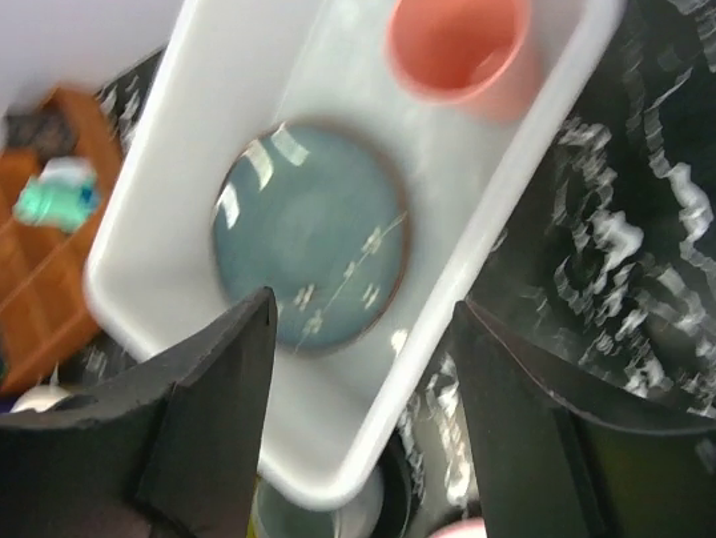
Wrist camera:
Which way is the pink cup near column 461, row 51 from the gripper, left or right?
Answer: With the gripper as reference, the pink cup near column 461, row 51 sits to the right.
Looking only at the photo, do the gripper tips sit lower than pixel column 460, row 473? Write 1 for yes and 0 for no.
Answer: 0.
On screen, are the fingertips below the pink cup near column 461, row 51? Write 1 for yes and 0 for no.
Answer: 1.
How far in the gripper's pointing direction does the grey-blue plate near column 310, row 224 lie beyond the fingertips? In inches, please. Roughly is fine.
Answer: The axial distance from the jaws to the grey-blue plate near column 310, row 224 is 10 in.
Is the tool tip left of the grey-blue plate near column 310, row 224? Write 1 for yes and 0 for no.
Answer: 0
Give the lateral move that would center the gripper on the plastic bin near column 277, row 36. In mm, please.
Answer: Taken left-right from the claw, the plastic bin near column 277, row 36 is located 79 mm to the left.
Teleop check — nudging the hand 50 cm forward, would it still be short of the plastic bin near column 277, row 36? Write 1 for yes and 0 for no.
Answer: 0
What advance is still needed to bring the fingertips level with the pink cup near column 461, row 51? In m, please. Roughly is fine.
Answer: Ignoring sideways offset, the pink cup near column 461, row 51 is ahead of the fingertips along the gripper's pointing direction by 0.29 m.
